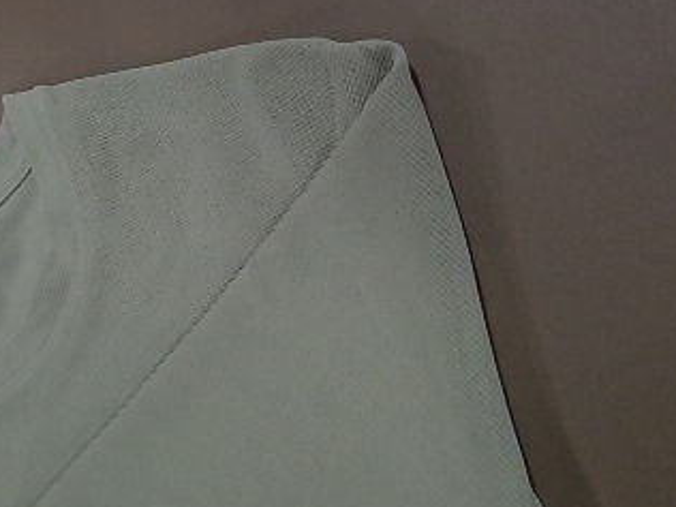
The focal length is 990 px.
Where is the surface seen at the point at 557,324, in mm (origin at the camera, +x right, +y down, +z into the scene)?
(76, 24, 352)

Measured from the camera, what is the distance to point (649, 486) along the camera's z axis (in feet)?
1.12

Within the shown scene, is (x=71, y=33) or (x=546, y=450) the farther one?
(x=71, y=33)

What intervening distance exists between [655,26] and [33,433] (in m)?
0.31

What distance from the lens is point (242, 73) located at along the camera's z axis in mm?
399

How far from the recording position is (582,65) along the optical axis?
0.35m

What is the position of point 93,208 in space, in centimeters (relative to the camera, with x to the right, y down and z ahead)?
(-10.9, -2.0, 43.2)

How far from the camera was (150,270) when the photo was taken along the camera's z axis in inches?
16.51

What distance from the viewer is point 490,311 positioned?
0.36 metres

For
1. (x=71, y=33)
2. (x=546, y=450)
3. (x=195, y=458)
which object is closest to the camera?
(x=546, y=450)

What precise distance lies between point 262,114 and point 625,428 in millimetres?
178

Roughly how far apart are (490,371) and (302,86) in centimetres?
13.1

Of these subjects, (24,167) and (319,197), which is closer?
(319,197)

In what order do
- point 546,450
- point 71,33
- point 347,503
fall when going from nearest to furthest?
point 546,450 < point 347,503 < point 71,33

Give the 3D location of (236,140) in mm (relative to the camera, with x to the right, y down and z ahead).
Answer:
(-42, -46, 401)

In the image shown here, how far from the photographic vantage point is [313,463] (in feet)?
1.27

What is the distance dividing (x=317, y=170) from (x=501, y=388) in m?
0.11

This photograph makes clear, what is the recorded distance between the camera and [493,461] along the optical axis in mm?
353

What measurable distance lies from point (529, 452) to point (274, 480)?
0.10 m

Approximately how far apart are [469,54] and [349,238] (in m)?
0.08

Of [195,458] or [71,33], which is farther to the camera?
[71,33]

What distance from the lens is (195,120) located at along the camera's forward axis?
0.41 metres

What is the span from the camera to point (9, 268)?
0.45 metres
